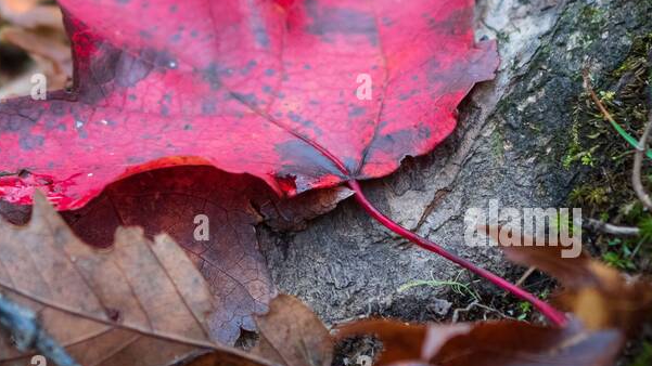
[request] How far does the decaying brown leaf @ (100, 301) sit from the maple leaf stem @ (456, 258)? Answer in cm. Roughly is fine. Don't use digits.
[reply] Six centimetres.
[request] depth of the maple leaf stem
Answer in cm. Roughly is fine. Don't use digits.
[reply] Twenty-four centimetres.
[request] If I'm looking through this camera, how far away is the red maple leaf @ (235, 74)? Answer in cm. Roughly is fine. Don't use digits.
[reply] Twenty-seven centimetres.
